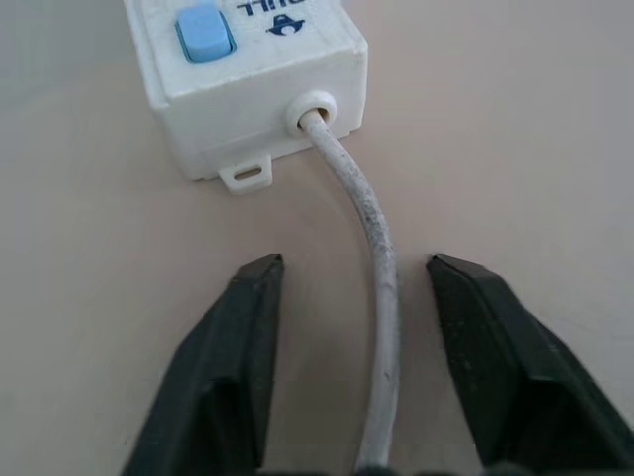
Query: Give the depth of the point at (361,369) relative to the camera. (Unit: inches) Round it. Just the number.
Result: 4
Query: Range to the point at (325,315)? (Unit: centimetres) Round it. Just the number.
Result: 10
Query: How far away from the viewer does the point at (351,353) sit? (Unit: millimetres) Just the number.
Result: 96
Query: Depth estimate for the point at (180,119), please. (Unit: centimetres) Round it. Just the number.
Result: 11
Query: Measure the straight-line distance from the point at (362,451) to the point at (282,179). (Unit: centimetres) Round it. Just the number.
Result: 8
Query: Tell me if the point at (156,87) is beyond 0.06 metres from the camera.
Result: Yes
